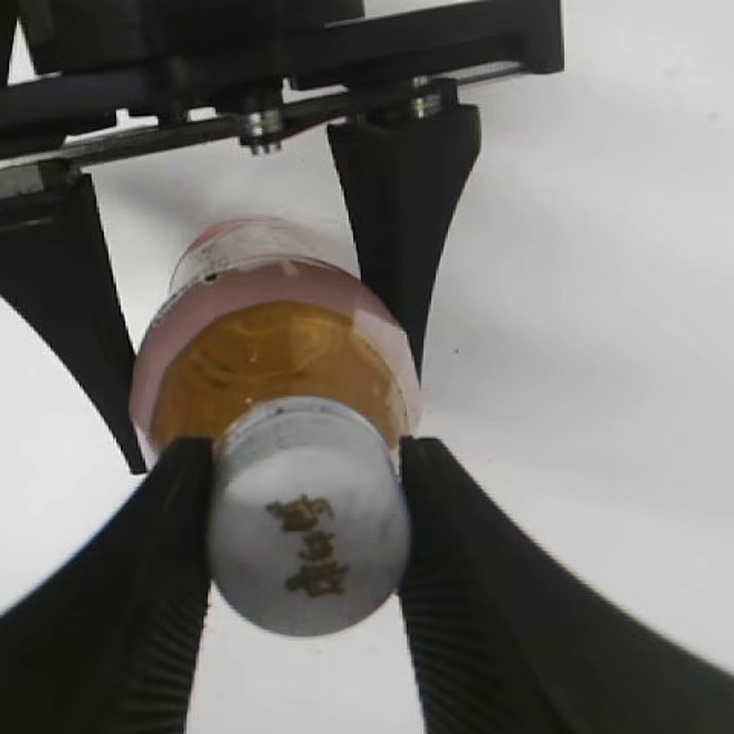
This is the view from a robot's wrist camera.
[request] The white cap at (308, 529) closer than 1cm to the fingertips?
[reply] No
